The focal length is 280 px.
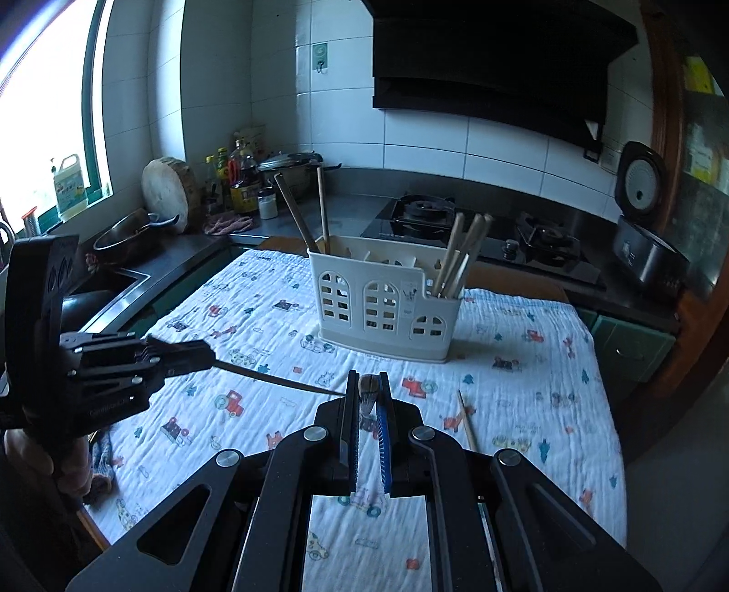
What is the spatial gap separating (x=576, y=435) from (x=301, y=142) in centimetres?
136.1

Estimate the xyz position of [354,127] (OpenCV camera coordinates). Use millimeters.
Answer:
(-36, -759, 990)

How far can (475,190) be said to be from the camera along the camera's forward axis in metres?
0.98

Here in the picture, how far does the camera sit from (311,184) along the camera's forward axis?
112.6 cm

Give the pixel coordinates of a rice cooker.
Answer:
(643, 246)

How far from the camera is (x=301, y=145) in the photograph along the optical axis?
1098mm

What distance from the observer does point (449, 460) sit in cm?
6.3

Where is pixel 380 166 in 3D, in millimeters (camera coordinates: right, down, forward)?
(71, -603, 1069)

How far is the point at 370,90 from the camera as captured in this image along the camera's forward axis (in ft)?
2.86

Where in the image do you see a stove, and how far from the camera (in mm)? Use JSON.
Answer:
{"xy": [424, 212], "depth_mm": 840}

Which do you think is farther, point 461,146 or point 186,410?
point 461,146

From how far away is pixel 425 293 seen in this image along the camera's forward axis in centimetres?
31.7

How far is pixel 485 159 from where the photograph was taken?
911 mm

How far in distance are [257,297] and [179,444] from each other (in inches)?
12.38

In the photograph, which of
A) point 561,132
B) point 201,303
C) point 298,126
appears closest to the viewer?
point 201,303

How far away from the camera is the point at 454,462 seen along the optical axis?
62mm

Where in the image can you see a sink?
[105, 283]

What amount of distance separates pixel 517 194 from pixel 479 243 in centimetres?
95.1

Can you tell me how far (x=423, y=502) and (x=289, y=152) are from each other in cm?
135.8

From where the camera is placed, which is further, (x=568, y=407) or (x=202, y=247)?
(x=202, y=247)
